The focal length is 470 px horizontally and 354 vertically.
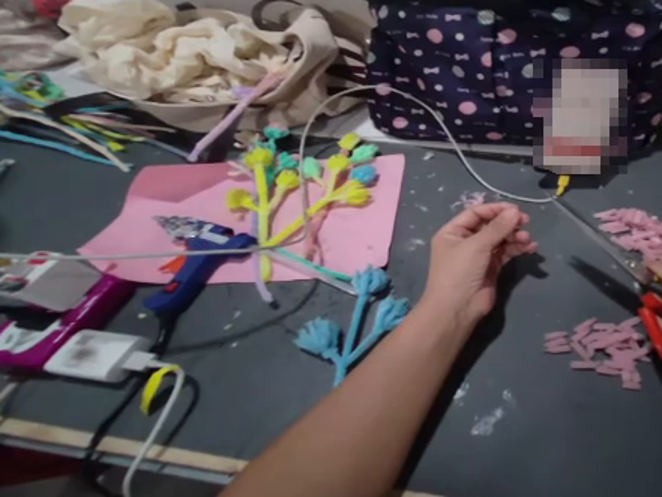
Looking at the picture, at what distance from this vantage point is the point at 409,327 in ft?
1.235

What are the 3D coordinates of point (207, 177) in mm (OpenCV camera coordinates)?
(-136, -113, 632)

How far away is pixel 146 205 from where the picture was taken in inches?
24.84

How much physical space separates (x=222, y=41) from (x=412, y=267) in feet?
1.465

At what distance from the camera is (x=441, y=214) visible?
517mm

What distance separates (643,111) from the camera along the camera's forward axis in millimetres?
426

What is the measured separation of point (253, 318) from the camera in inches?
19.91

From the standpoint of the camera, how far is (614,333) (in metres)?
0.378

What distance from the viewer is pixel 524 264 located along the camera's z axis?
1.459 ft

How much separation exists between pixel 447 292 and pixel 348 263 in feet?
0.513

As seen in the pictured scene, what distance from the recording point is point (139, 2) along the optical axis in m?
0.642

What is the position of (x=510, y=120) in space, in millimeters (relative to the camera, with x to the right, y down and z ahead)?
(183, -177, 471)

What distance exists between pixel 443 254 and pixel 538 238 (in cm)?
13.0

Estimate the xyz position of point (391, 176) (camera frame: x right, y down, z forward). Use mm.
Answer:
(65, -108, 572)

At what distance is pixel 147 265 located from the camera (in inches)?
22.56
